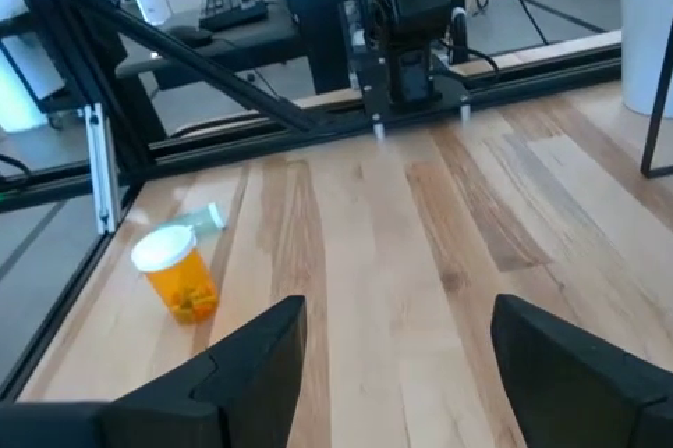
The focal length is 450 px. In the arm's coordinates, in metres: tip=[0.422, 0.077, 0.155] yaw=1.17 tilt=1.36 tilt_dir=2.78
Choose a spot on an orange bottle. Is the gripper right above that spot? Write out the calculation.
Orange bottle: at (177, 270)
Going straight down, the gripper lands: below the picture
Gap right in the picture ≈ -0.166 m
Gap up in the picture ≈ 0.178 m
Picture right, in the arm's axes = (cos(yaw), sin(yaw)) = (cos(1.17), sin(1.17)) = (0.390, 0.921)
Picture up, in the arm's axes = (-sin(yaw), cos(yaw)) = (-0.921, 0.390)
Move = gap right × picture right + gap up × picture up = -0.166 × (0.390, 0.921) + 0.178 × (-0.921, 0.390) = (-0.229, -0.083) m
Goal = tip + move = (0.422, 0.077) + (-0.229, -0.083) = (0.193, -0.006) m
Distance to move = √((-0.229)² + (-0.083)²) = 0.244 m
Lined up (within 0.02 m)? 0.244 ≥ 0.02, so no
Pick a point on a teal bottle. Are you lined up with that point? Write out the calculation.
Teal bottle: at (208, 219)
Going straight down, the gripper lands: below the picture
Gap right in the picture ≈ -0.190 m
Gap up in the picture ≈ 0.302 m
Picture right, in the arm's axes = (cos(yaw), sin(yaw)) = (cos(1.17), sin(1.17)) = (0.390, 0.921)
Picture up, in the arm's axes = (-sin(yaw), cos(yaw)) = (-0.921, 0.390)
Move = gap right × picture right + gap up × picture up = -0.190 × (0.390, 0.921) + 0.302 × (-0.921, 0.390) = (-0.352, -0.057) m
Goal = tip + move = (0.422, 0.077) + (-0.352, -0.057) = (0.070, 0.020) m
Distance to move = √((-0.352)² + (-0.057)²) = 0.357 m
Lined up (within 0.02 m)? 0.357 ≥ 0.02, so no
